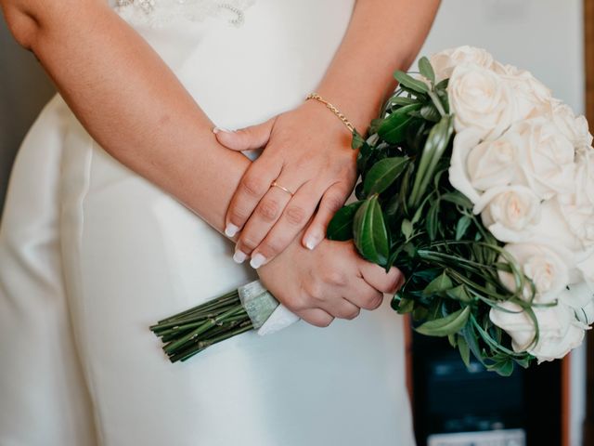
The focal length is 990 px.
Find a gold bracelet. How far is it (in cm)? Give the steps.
Location: (331, 110)
Edges: (310, 93), (354, 128)
Apparent size = √((354 - 310)² + (128 - 93)²) = 56 px
True size ≈ 4.9 cm
Depth = focal length · true size / apparent size = 990 · 4.9 / 56 = 86.6 cm
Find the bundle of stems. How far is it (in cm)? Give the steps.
Location: (202, 326)
Edges: (163, 342), (244, 309)
Apparent size = √((244 - 163)² + (342 - 309)²) = 87 px
True size ≈ 7.3 cm
Depth = focal length · true size / apparent size = 990 · 7.3 / 87 = 83.1 cm
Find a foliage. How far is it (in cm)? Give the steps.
Location: (428, 225)
Edges: (394, 74), (486, 367)
Apparent size = √((486 - 394)² + (367 - 74)²) = 307 px
True size ≈ 23.8 cm
Depth = focal length · true size / apparent size = 990 · 23.8 / 307 = 76.7 cm
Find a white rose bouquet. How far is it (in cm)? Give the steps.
Location: (460, 217)
Edges: (171, 359), (590, 147)
Apparent size = √((590 - 171)² + (359 - 147)²) = 470 px
True size ≈ 36.1 cm
Depth = focal length · true size / apparent size = 990 · 36.1 / 470 = 76.0 cm
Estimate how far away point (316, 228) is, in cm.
82.1
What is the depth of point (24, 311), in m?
0.948
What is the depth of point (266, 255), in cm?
82.8
